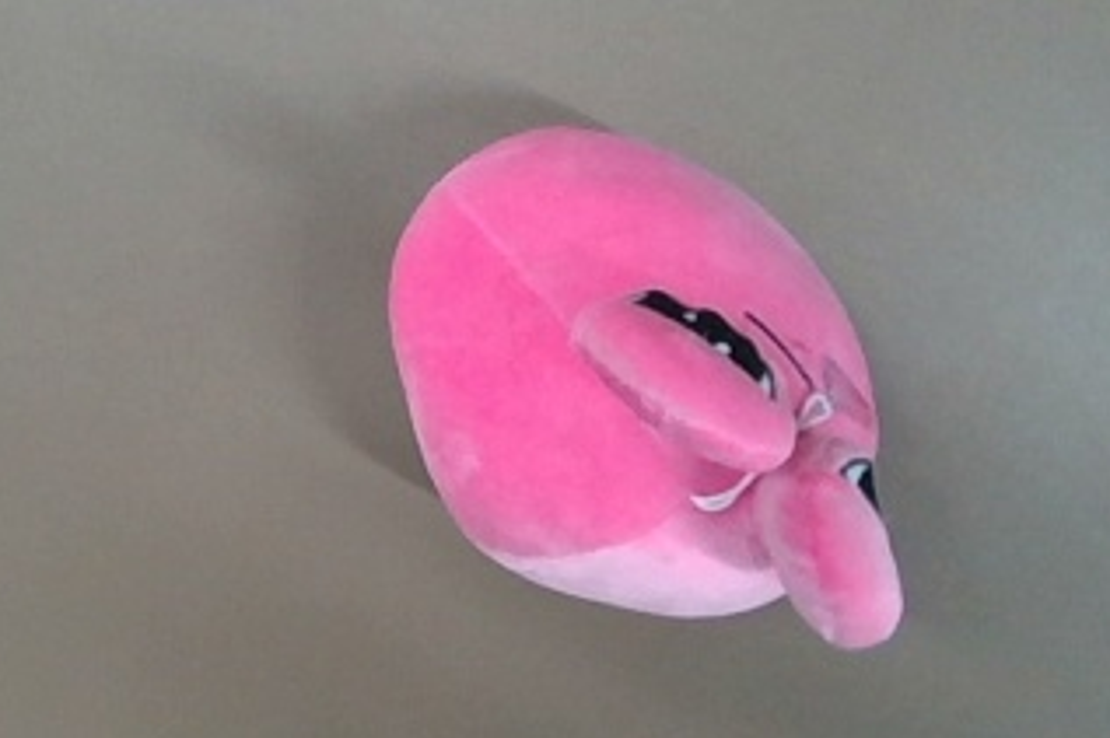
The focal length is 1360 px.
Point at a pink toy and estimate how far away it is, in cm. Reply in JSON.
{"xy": [632, 358], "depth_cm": 35.3}
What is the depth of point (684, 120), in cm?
51.2
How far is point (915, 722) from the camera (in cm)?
56.1
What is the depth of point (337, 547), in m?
0.561
